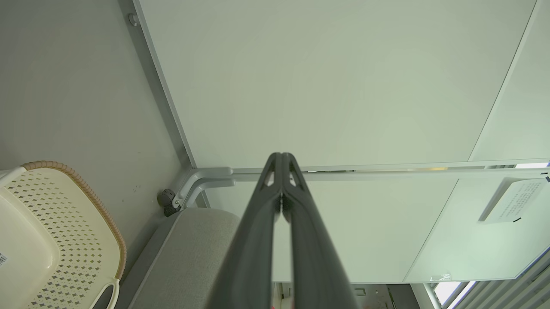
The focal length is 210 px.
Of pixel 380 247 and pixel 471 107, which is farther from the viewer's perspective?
pixel 380 247

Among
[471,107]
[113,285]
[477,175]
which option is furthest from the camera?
[477,175]

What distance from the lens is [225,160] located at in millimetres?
900

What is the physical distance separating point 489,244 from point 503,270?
432mm

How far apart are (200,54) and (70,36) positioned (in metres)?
0.316

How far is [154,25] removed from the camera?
2.033 feet

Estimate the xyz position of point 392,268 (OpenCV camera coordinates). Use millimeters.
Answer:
(741, 768, 1319)

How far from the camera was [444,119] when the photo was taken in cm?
73.9

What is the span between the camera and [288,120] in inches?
30.72

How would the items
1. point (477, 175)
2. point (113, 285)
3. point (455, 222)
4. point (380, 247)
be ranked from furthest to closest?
point (380, 247) > point (455, 222) > point (477, 175) > point (113, 285)

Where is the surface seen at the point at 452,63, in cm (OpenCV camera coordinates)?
(54.2, -26.2, 63.1)

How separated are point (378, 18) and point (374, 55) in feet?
0.328

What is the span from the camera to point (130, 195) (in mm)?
642

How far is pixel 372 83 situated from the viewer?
685 millimetres

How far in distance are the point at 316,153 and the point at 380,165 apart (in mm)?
272

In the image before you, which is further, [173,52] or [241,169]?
[241,169]

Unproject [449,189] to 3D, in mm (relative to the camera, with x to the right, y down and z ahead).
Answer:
(779, 188, 930)

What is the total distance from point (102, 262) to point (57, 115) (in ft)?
1.100

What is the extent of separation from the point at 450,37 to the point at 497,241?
4.159ft

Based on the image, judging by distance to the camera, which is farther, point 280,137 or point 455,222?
point 455,222

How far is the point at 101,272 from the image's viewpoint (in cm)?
40.8

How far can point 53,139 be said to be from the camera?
1.412 ft

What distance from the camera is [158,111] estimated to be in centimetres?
79.2
